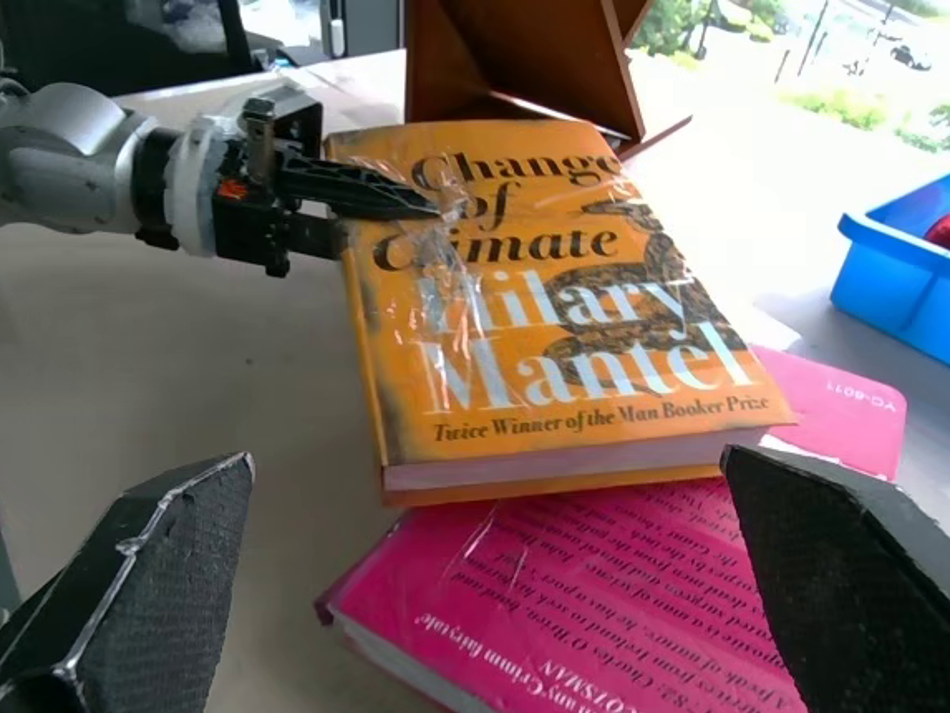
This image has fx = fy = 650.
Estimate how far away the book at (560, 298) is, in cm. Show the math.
Real size ~ 14.4 cm
Opposite edges: (354, 327), (698, 280)
Size in the image = sqrt((698 - 354)**2 + (327 - 280)**2) = 347 px
Distance = focal length * real size / size in the image = 650 * 14.4 / 347 = 27.0 cm
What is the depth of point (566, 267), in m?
0.28
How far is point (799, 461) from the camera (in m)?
0.09
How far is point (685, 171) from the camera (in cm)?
55.7
